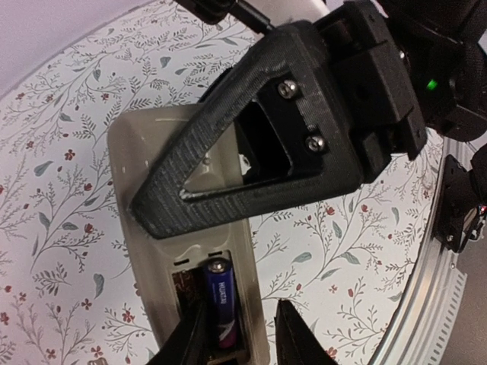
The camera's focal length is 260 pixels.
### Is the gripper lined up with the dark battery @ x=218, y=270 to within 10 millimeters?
No.

